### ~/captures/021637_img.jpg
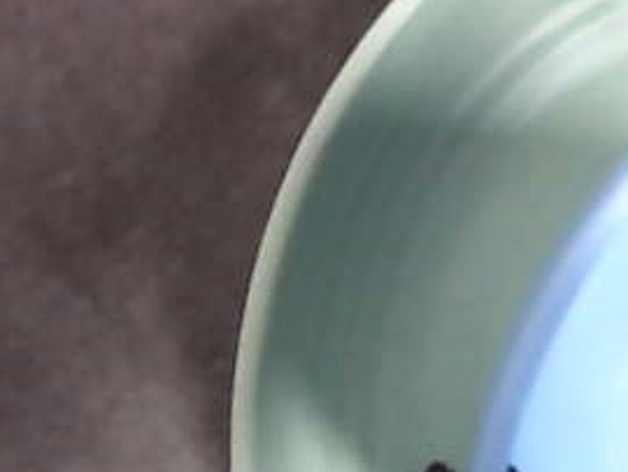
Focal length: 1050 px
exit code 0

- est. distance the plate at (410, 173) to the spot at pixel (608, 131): 3.8 centimeters.
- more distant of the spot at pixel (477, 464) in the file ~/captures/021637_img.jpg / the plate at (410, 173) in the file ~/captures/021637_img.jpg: The plate at (410, 173) in the file ~/captures/021637_img.jpg.
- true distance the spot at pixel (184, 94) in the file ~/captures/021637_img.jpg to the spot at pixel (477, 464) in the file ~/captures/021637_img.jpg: 9.4 centimeters.
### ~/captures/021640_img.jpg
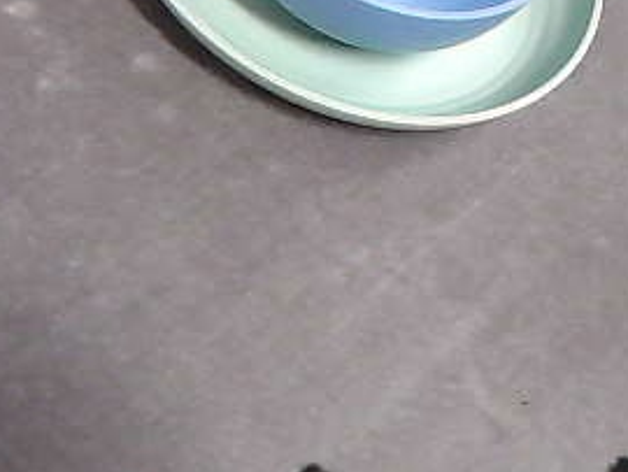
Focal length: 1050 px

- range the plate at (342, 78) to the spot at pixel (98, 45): 8.7 centimeters.
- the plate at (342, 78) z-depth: 40.2 centimeters.
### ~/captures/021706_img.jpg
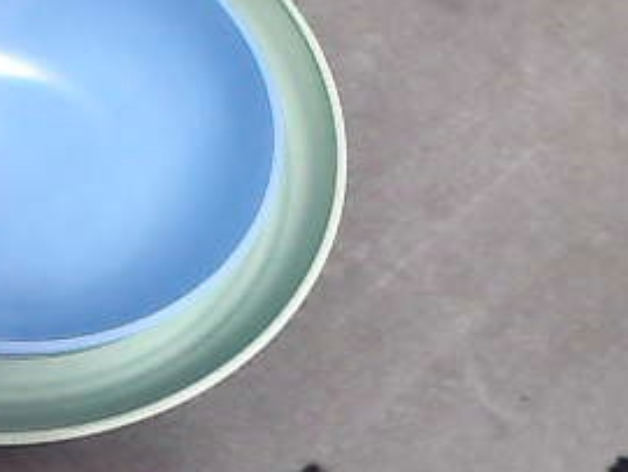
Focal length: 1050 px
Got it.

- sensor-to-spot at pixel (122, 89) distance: 36.2 centimeters.
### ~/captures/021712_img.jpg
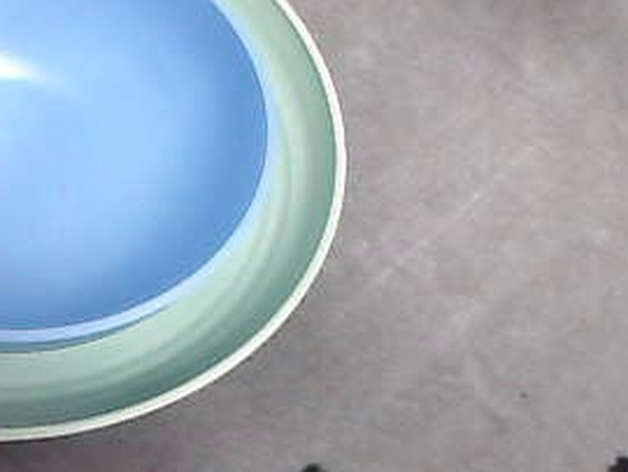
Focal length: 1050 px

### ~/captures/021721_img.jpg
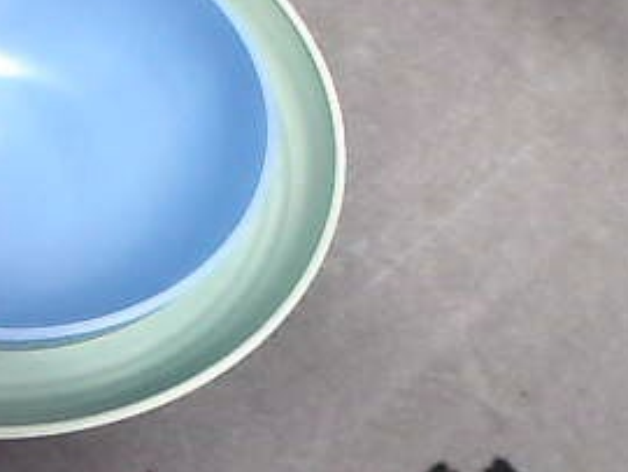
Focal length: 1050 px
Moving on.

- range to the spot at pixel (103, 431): 32.7 centimeters.
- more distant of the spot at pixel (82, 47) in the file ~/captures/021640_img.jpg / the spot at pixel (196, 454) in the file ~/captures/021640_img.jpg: The spot at pixel (82, 47) in the file ~/captures/021640_img.jpg.
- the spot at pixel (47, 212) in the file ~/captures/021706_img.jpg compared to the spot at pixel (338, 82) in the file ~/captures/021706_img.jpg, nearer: The spot at pixel (47, 212) in the file ~/captures/021706_img.jpg.
